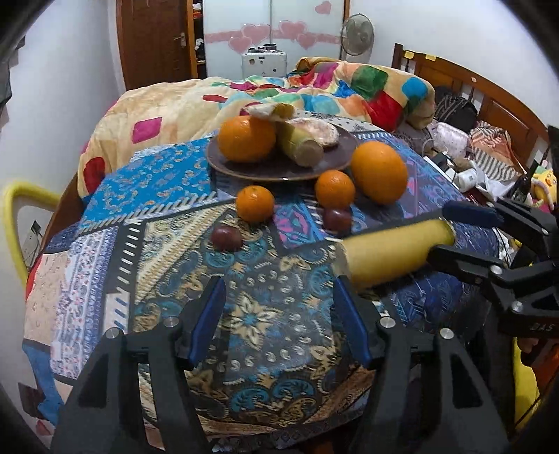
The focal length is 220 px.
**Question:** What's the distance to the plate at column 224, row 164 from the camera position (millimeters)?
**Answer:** around 232 millimeters

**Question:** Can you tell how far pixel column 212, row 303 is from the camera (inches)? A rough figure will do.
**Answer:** around 4 inches

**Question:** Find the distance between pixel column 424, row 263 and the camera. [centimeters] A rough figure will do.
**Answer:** around 13 centimeters

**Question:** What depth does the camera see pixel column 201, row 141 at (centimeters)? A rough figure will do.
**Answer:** around 31 centimeters

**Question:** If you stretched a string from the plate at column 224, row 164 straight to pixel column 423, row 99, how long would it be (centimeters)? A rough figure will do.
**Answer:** around 73 centimeters

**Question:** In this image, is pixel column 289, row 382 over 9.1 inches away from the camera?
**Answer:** no

